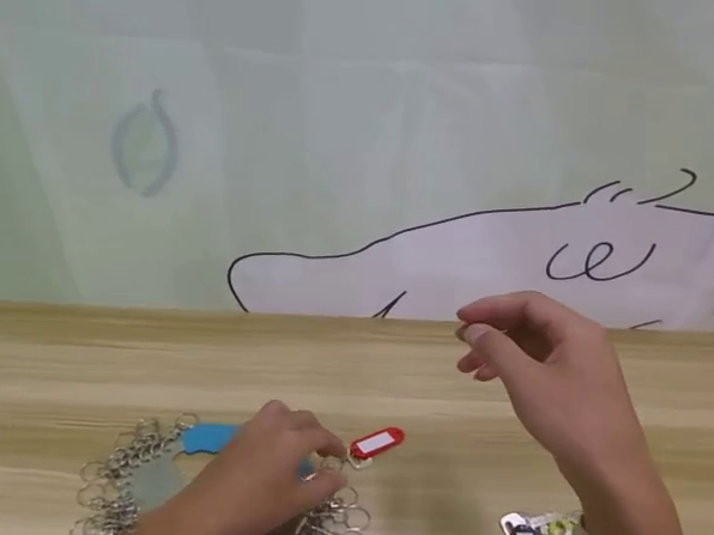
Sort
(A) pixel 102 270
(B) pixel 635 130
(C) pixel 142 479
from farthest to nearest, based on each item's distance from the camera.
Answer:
(A) pixel 102 270 → (B) pixel 635 130 → (C) pixel 142 479

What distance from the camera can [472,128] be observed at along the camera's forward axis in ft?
1.814

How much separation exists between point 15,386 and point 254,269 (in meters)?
0.276

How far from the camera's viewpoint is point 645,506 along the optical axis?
0.967 feet

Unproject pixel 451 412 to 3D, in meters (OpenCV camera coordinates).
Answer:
(0.093, 0.160, 0.586)

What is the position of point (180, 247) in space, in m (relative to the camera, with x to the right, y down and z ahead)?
(-0.192, -0.024, 0.627)

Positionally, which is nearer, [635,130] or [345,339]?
[635,130]

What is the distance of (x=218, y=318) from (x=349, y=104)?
0.311 m

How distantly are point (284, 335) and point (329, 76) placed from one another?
310 millimetres

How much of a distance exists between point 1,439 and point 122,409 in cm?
10.9

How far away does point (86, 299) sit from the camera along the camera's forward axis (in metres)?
0.667

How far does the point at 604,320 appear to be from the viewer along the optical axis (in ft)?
2.332

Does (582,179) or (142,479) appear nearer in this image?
(142,479)

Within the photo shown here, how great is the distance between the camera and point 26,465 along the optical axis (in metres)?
0.500

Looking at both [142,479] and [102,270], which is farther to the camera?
[102,270]

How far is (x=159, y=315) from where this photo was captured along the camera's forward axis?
0.676 metres

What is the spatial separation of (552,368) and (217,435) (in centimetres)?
34.1

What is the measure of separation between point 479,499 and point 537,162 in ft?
1.147

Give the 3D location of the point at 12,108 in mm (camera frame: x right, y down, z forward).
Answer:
(-317, -162, 524)

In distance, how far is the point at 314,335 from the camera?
2.163ft

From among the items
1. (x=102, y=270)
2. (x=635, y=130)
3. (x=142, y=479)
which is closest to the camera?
(x=142, y=479)

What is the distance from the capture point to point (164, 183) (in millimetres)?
577

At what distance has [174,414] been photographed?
55.7 cm
